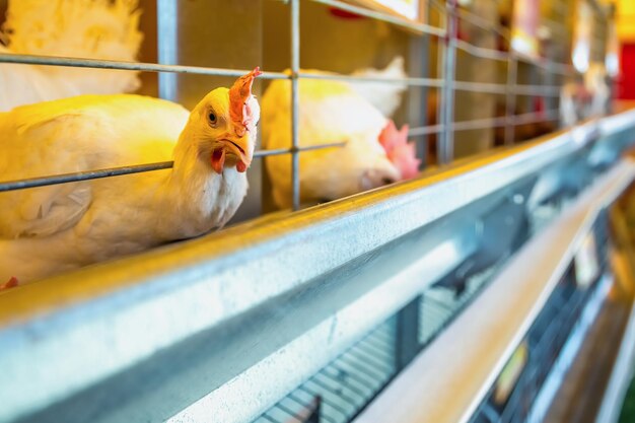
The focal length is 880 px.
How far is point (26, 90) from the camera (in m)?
0.798
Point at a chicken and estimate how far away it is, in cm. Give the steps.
Location: (327, 128)
Edges: (264, 110), (410, 174)
Apparent span = sqrt((410 - 264)^2 + (174 - 110)^2) = 159 px
Physical span: about 19.1 cm
Distance = focal length * physical span / apparent span = 880 * 19.1 / 159 = 105.7 cm
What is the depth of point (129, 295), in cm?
55.0
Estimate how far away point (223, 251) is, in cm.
59.0
